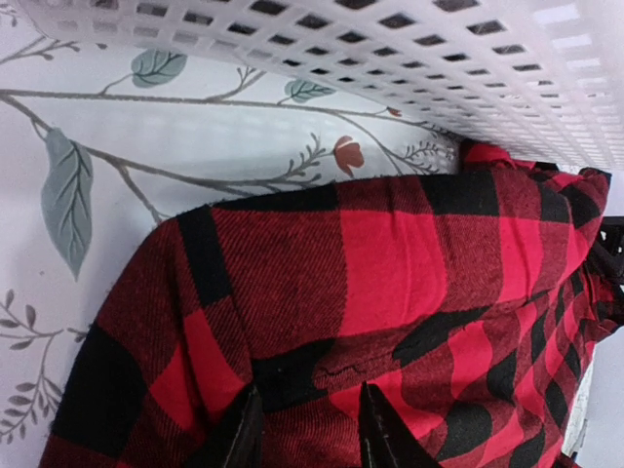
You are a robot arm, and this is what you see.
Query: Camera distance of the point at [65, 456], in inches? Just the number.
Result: 2.3
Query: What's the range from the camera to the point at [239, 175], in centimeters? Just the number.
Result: 10.1
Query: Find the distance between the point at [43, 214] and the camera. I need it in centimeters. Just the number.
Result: 6.8
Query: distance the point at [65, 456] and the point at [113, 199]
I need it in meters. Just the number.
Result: 0.074
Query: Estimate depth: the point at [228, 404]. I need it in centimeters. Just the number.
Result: 7.8
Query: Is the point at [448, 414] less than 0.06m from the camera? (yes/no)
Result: No
